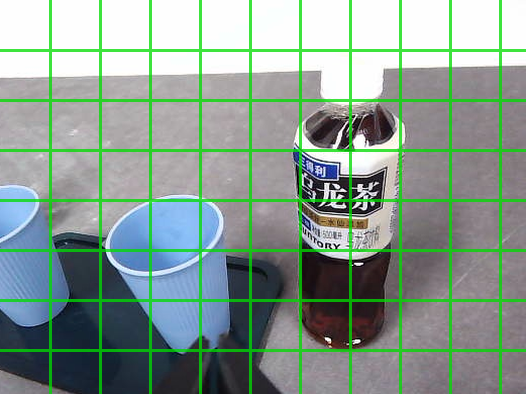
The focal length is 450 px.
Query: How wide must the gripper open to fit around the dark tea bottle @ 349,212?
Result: 54 millimeters
